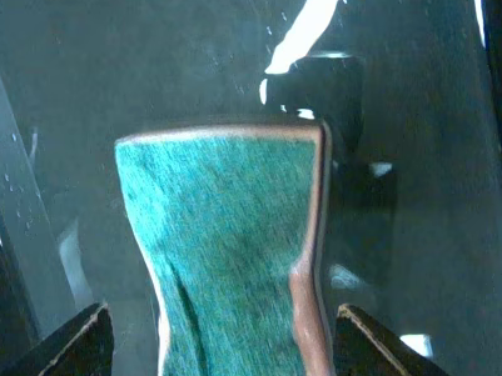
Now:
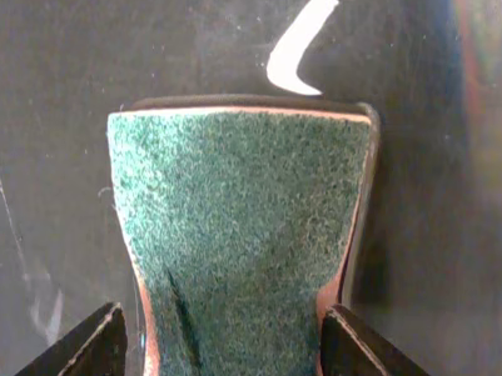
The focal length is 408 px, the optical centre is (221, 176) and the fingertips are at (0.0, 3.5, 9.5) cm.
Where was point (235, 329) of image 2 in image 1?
[221, 304]
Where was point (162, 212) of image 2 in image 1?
[161, 218]
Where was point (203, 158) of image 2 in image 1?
[188, 175]
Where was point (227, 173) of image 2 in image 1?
[207, 186]
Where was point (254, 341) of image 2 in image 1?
[236, 312]
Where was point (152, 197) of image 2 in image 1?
[153, 207]
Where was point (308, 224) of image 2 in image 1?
[272, 222]
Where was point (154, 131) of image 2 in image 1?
[151, 157]
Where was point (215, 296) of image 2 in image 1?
[205, 280]
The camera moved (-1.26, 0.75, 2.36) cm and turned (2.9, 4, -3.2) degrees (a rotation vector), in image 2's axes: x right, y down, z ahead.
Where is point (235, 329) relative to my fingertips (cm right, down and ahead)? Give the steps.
Same point in image 1: (221, 304)
Lens distortion: small
Corrected for the turn = (221, 304) rotated by (-2.9, -4, 3.2) degrees = (184, 326)
Shift in x = 184 − 235 = -51 px
Pixels from centre = 184 − 221 = -37 px
Depth = (focal length × move right − pixels from centre × move ahead) / shift = (408 × (-1.26) − (-37) × 2.36) / (-51) = (-514.08 − (-87.32)) / (-51) = -426.76 / (-51) = 8.4 cm
Right of the camera = (x − centre x) × depth / focal length = (235 − 221) × 8.4 / 408 = 0.3 cm
Down from the camera = (y − centre y) × depth / focal length = (329 − 176) × 8.4 / 408 = 3.1 cm
Offset = (right, down, depth) − fingertips = (0.3, 3.1, 8.4) − (0.0, 3.5, 9.5) = (0.3, -0.4, -1.1) cm
Is that point where the fingertips would close? yes
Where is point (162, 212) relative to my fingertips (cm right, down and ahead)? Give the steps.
Same point in image 1: (161, 218)
Lens distortion: small
Corrected for the turn = (161, 218) rotated by (-2.9, -4, 3.2) degrees = (128, 235)
Shift in x = 128 − 162 = -34 px
Pixels from centre = 128 − 221 = -93 px
Depth = (focal length × move right − pixels from centre × move ahead) / shift = (408 × (-1.26) − (-93) × 2.36) / (-34) = (-514.08 − (-219.48)) / (-34) = -294.6 / (-34) = 8.7 cm
Right of the camera = (x − centre x) × depth / focal length = (162 − 221) × 8.7 / 408 = -1.3 cm
Down from the camera = (y − centre y) × depth / focal length = (212 − 176) × 8.7 / 408 = 0.8 cm
Offset = (right, down, depth) − fingertips = (-1.3, 0.8, 8.7) − (0.0, 3.5, 9.5) = (-1.3, -2.7, -0.8) cm
Is that point where the fingertips would close? no
